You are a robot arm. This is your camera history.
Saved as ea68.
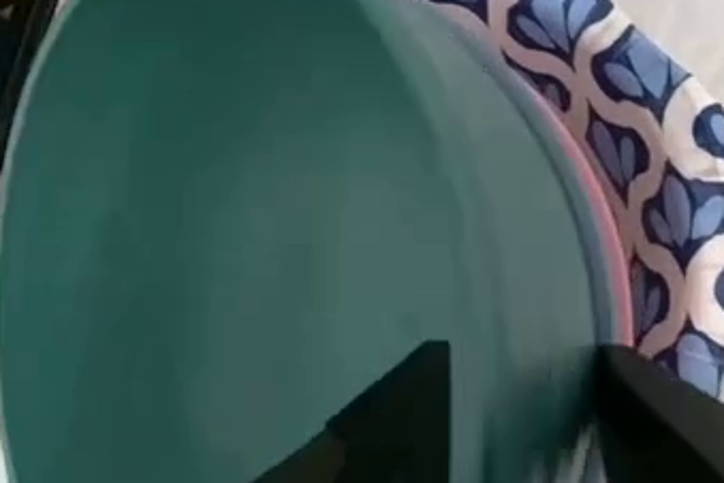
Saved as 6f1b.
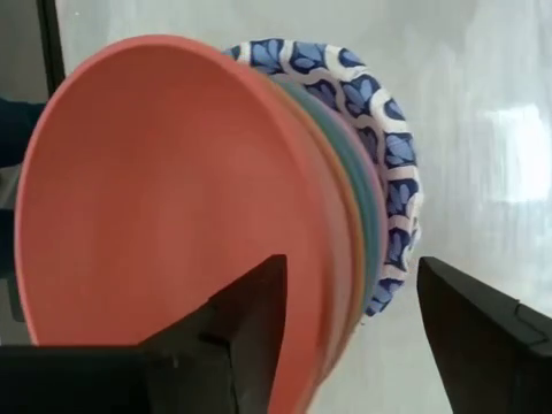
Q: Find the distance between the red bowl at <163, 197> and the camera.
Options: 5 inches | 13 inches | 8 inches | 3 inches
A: 8 inches
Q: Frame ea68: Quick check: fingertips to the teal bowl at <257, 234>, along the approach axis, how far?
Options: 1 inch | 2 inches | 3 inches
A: 3 inches
